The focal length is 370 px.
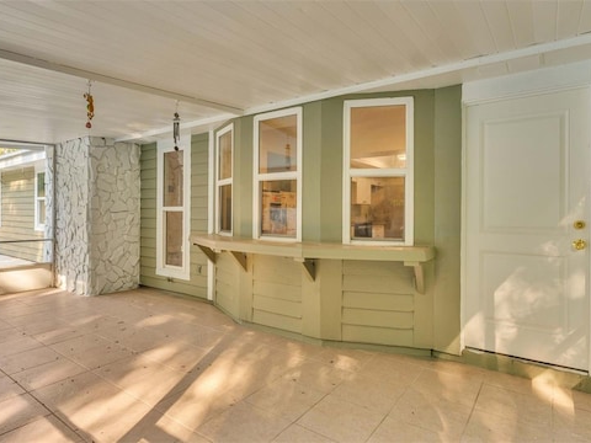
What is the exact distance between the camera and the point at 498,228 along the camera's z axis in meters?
3.03

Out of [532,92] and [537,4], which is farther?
[532,92]

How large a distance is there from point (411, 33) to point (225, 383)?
9.06 ft

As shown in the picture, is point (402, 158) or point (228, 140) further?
point (228, 140)

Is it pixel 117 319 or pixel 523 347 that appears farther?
pixel 117 319

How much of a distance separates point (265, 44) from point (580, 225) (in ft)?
8.48

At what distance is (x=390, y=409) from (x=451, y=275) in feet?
4.27

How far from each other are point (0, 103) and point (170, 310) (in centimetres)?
297

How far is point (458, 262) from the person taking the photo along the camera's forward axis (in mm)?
3173

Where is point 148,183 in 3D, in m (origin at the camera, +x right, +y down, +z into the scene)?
(-2.44, -0.62, 5.97)

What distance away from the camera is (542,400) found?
8.47 ft

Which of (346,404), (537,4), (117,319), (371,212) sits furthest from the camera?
(117,319)

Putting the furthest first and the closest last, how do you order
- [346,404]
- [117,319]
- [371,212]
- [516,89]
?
[117,319] → [371,212] → [516,89] → [346,404]

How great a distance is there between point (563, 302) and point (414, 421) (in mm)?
1496

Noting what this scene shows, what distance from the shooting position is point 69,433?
82.5 inches

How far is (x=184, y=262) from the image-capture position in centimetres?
548

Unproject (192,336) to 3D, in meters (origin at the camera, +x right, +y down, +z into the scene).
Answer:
(-1.07, 1.19, 3.77)

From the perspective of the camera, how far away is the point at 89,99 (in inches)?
118

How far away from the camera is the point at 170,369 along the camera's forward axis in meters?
2.97

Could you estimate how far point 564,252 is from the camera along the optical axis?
2793 mm

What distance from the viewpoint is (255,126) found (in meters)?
4.08

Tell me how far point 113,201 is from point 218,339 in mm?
3313

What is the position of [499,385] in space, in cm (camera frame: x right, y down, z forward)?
(151, 122, 278)
